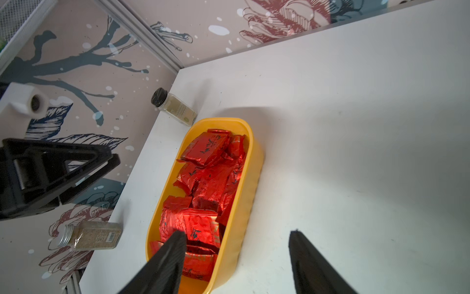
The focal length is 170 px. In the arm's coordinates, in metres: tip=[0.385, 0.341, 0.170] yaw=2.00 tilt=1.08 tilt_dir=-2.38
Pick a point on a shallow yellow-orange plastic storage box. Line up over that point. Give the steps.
Shallow yellow-orange plastic storage box: pixel (240, 201)
Where the gripper would land: (301, 244)
Error right in the image ≈ -0.056 m
Error up in the image ≈ 0.045 m
Image right, in the arm's axes = (cos(yaw), sin(yaw)) = (cos(2.00), sin(2.00)) = (-0.416, 0.909)
Image up, in the arm's axes = (-sin(yaw), cos(yaw)) = (-0.909, -0.416)
Move = error right × image right + error up × image up = -0.056 × (-0.416, 0.909) + 0.045 × (-0.909, -0.416) = (-0.018, -0.070) m
New position = tip + move = (0.385, 0.341) + (-0.018, -0.070) = (0.367, 0.271) m
Length of the move = √((-0.018)² + (-0.070)²) = 0.072 m
Already lined up (within 0.02 m)? 0.072 ≥ 0.02, so no
